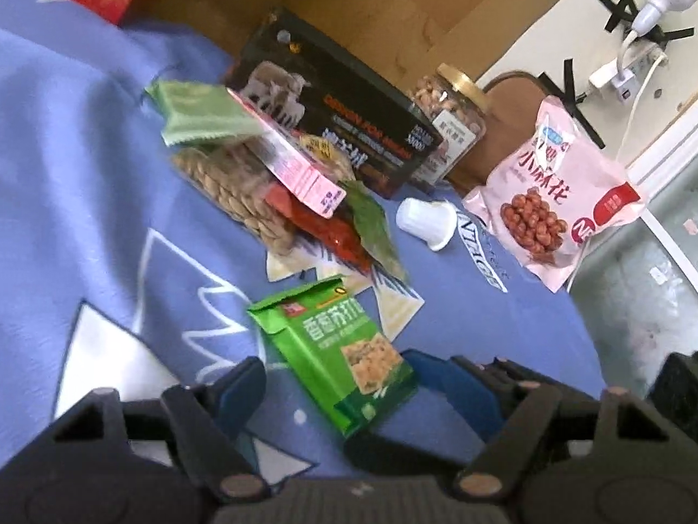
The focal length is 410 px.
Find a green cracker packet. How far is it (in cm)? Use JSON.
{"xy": [338, 353], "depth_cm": 17.6}
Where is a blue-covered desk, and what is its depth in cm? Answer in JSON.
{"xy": [25, 157], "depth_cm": 13.2}
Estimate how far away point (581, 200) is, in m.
0.538
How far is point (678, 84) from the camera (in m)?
0.561
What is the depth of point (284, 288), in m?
0.208
